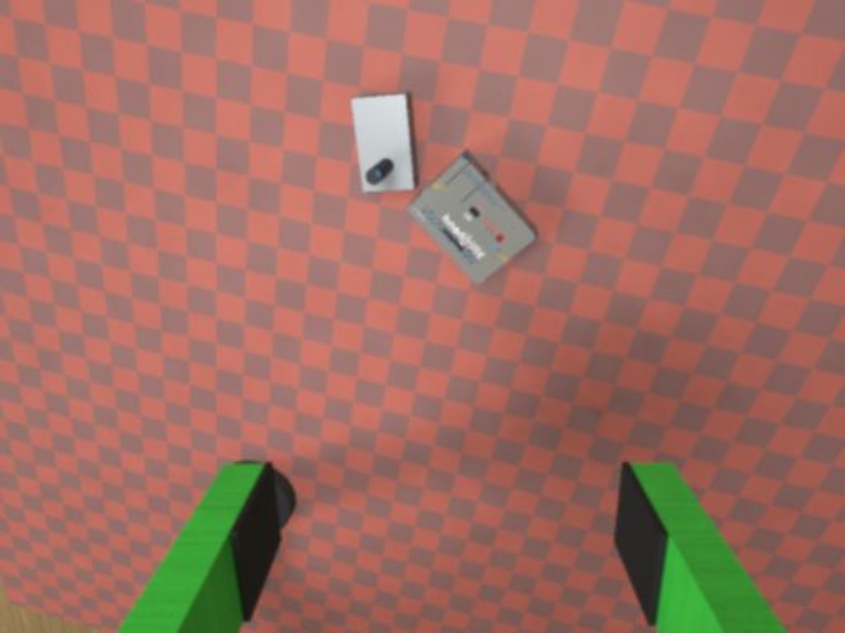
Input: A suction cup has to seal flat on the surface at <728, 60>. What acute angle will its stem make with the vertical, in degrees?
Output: 0
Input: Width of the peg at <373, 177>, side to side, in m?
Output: 0.012
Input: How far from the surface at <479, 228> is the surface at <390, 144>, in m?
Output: 0.091
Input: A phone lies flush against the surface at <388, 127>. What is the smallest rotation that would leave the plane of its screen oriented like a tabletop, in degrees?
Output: 0
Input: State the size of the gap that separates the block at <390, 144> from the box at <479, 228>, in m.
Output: 0.005
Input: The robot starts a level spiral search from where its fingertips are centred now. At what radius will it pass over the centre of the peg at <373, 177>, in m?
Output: 0.090
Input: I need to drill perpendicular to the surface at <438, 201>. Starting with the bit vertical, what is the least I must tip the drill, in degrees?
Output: 0
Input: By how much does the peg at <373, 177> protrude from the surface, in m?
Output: 0.040
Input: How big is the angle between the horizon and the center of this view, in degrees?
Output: 62
